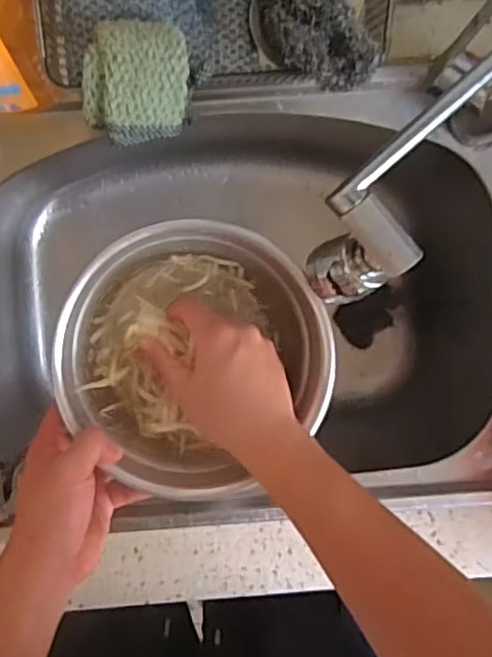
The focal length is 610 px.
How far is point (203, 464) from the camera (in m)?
0.47
